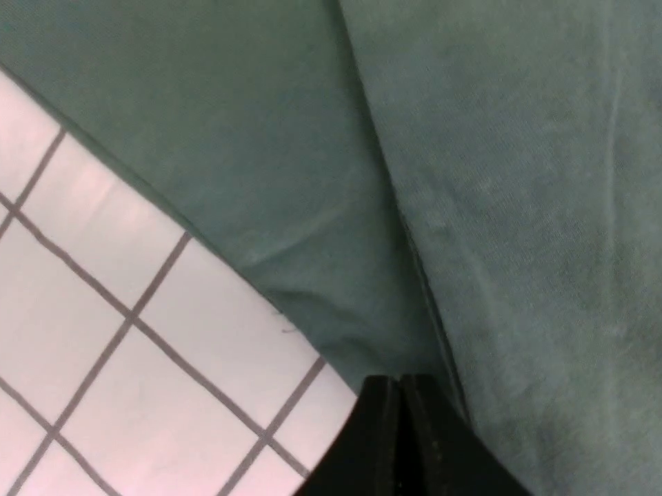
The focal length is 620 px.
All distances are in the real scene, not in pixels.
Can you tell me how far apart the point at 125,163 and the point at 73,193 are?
0.018m

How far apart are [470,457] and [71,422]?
130 mm

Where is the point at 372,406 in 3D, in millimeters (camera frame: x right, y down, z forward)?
(7, 25, 100)

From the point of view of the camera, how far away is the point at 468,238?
139 millimetres

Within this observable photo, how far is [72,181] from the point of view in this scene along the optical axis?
0.177 meters

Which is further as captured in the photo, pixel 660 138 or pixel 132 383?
pixel 132 383

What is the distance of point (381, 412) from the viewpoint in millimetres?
97

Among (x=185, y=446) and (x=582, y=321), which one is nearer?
(x=582, y=321)

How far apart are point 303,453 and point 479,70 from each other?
3.96 inches

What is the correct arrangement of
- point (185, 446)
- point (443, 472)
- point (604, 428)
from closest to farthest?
1. point (443, 472)
2. point (604, 428)
3. point (185, 446)

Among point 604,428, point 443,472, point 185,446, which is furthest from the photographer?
point 185,446

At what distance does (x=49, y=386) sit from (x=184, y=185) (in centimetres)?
6.8

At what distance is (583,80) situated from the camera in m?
0.133

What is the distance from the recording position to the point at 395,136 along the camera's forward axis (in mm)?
146

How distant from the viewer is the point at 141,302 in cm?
17.0

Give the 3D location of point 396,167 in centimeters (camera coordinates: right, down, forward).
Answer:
(1.5, -1.9, 14.6)

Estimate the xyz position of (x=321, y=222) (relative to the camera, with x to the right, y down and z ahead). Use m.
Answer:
(-0.002, -0.006, 0.153)

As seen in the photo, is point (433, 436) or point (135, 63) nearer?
point (433, 436)

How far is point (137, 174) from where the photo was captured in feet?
0.556

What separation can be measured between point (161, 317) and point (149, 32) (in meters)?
0.074

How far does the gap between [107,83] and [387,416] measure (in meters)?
0.124

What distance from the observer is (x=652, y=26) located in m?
0.128

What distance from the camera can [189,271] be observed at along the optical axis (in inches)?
6.50
